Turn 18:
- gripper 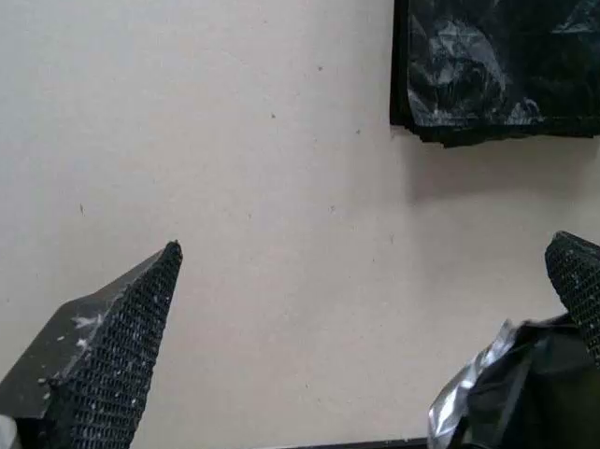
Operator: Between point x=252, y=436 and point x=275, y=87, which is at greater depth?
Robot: point x=252, y=436
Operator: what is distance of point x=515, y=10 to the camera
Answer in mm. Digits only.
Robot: 464
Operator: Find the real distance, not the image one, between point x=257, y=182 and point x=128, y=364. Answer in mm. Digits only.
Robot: 493
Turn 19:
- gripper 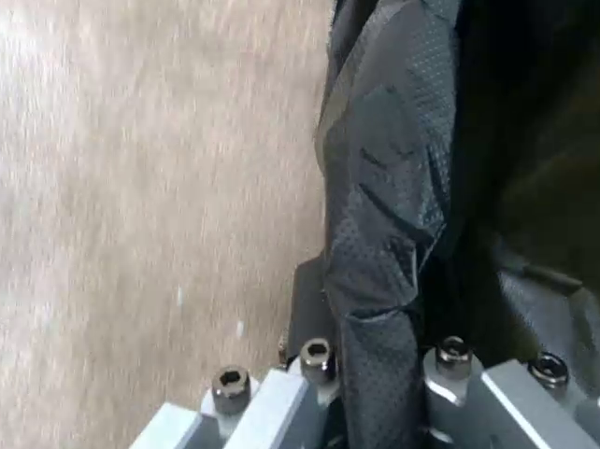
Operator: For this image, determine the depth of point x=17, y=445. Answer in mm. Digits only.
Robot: 301
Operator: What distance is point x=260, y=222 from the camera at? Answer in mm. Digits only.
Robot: 365
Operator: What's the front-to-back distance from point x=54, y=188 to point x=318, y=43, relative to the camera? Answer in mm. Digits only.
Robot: 77
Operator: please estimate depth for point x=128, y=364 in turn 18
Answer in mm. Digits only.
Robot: 102
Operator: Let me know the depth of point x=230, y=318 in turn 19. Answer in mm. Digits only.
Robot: 344
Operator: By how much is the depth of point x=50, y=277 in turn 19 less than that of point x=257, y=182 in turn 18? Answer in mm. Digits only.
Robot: 262
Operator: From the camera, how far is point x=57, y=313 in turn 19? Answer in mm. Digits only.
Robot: 324
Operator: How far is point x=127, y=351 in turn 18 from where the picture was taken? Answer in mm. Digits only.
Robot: 102
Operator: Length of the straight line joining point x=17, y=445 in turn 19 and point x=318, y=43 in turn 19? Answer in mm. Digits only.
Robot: 329
